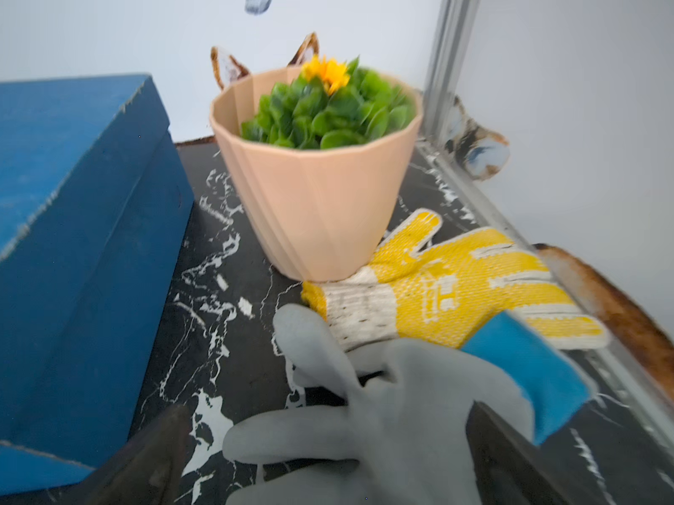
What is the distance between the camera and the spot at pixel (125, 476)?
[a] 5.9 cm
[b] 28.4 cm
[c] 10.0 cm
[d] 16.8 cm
a
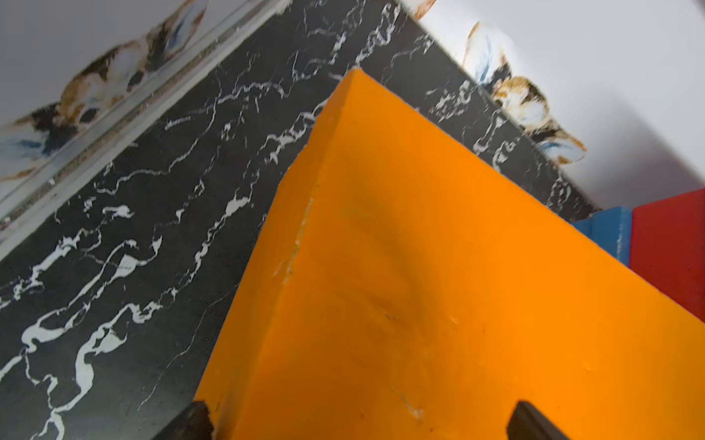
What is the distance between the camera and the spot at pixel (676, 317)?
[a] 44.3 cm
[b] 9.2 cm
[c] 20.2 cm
c
